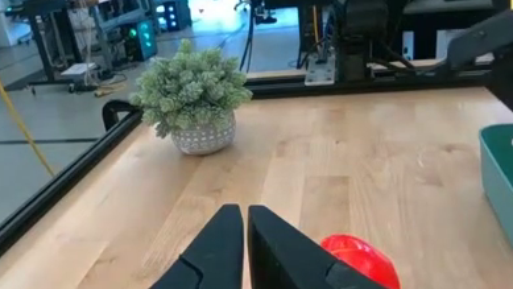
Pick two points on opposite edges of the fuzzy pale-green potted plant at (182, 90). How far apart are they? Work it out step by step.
Actual size ≈ 13.0 cm
Endpoints: (145, 71), (234, 118)
Apparent size = √((234 - 145)² + (118 - 71)²) = 101 px
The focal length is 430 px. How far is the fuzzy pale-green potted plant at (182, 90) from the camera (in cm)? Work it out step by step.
Depth = focal length × actual size / apparent size = 430 × 13.0 / 101 = 55.3 cm
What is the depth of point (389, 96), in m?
0.68
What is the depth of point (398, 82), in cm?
69.8
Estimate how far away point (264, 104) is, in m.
0.74
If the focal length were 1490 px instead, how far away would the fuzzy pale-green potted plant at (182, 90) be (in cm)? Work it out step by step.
Depth = focal length × actual size / apparent size = 1490 × 13.0 / 101 = 191.8 cm
